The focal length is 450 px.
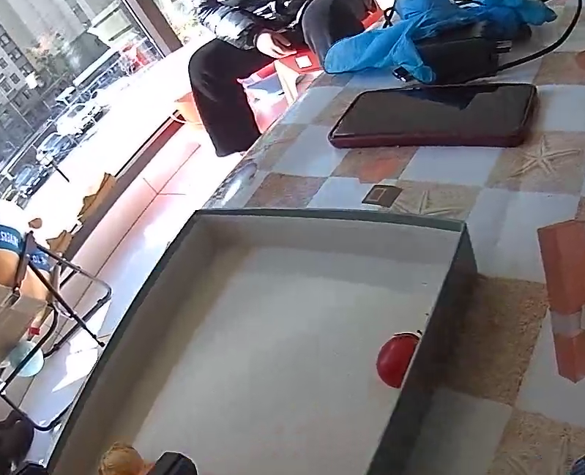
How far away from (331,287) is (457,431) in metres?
0.116

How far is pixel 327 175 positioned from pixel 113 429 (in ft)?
0.803

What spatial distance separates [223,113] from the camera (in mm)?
1445

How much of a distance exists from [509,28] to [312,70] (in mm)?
1254

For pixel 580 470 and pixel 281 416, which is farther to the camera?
pixel 281 416

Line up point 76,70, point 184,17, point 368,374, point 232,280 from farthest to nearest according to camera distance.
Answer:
point 76,70 → point 184,17 → point 232,280 → point 368,374

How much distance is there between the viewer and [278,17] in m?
1.268

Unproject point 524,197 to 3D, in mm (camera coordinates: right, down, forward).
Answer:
(133, -28, 239)

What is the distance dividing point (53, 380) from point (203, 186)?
92.5 centimetres

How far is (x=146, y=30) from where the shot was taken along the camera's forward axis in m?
1.887

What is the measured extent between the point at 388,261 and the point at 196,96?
131.7 cm

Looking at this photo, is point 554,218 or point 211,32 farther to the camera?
point 211,32

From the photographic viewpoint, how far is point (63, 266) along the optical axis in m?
1.412

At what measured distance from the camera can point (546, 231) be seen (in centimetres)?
21.5

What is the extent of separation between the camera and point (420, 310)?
0.720 ft

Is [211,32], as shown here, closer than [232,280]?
No

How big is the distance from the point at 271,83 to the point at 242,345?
1.818 meters

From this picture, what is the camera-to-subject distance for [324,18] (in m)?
1.119

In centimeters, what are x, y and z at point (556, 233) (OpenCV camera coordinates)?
(13.8, -0.7, 21.1)

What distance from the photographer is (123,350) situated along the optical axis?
0.955ft

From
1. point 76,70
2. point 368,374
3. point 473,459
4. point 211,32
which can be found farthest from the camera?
point 76,70

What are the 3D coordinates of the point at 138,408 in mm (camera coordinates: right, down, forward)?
(-107, 108, 275)

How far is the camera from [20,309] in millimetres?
1104
